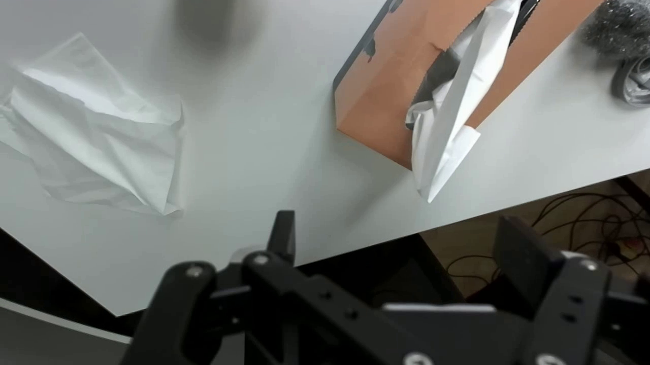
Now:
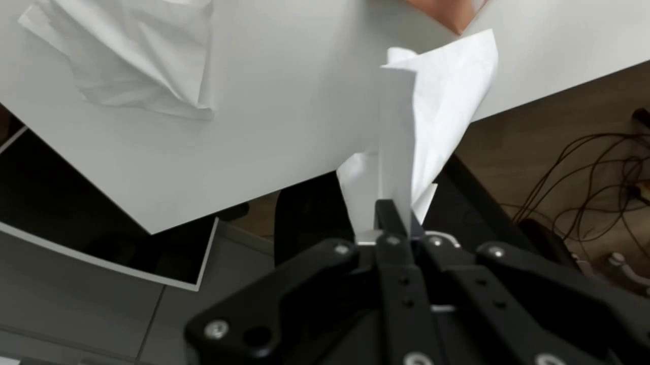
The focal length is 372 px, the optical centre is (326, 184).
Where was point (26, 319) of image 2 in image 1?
out of view
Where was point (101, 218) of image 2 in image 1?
hidden
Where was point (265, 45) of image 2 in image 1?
[236, 153]
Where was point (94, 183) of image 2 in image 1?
[57, 270]
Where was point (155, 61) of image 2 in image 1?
[121, 169]
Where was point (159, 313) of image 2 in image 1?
out of view
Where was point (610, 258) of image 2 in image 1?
hidden
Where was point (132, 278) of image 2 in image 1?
[101, 338]
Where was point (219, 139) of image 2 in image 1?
[189, 233]
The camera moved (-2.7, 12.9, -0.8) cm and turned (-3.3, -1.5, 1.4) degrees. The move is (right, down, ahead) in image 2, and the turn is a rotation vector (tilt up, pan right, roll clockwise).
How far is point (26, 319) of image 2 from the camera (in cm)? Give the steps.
In image 1: out of view, so can't triangulate
Depth by eye ≈ 106.5 cm
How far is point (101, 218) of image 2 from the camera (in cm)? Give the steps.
In image 1: hidden, so can't triangulate
Depth by eye ≈ 122.2 cm
